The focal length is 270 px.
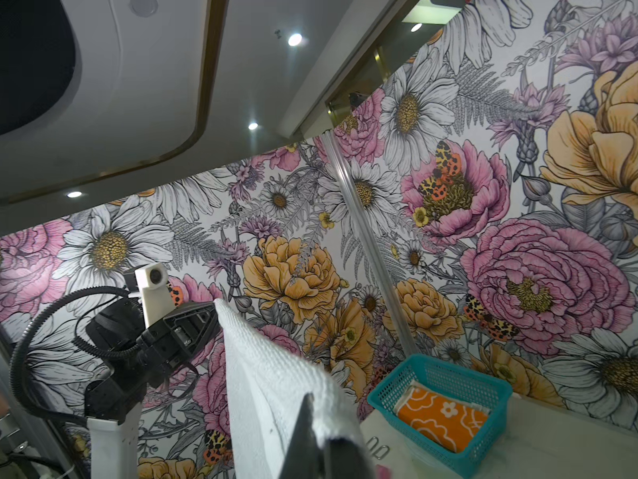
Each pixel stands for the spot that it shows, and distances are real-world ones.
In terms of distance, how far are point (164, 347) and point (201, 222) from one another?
495mm

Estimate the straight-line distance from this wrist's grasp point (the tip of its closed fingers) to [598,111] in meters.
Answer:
0.672

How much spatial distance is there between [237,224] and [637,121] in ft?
2.902

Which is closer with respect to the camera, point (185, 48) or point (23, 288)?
point (23, 288)

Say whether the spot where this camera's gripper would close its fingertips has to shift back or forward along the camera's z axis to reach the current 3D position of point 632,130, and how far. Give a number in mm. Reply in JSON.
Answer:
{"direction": "forward", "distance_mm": 358}

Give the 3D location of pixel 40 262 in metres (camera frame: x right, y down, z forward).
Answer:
(-0.653, 0.050, 0.629)

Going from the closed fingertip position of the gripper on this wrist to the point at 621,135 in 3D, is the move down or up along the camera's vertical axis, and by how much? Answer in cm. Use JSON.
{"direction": "up", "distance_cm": 22.1}

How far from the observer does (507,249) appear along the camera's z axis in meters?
0.676

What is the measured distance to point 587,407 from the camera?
0.642 metres

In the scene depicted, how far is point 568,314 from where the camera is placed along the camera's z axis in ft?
2.004

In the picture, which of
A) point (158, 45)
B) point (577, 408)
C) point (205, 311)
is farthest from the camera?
point (158, 45)

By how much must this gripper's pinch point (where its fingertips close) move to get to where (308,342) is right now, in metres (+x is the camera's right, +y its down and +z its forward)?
(-0.035, 0.281, 0.822)

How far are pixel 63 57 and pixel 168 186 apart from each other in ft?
4.891

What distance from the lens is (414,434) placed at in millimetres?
693

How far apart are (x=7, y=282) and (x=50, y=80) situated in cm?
167.5

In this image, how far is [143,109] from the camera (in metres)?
2.188

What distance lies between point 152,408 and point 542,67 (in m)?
1.132

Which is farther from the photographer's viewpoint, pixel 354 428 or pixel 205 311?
pixel 205 311

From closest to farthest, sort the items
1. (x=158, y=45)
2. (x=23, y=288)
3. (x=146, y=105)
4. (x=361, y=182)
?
(x=23, y=288), (x=361, y=182), (x=158, y=45), (x=146, y=105)

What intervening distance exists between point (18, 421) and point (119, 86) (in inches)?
79.39

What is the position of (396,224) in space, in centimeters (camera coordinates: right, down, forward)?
(27.5, -4.4, 95.1)

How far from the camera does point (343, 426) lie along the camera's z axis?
7.1 cm

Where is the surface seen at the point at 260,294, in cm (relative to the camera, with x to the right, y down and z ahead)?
(-18.7, 16.9, 85.8)

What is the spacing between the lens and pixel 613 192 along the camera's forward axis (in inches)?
19.26

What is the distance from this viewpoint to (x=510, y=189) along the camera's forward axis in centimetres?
62.5

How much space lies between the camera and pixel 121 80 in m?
1.851
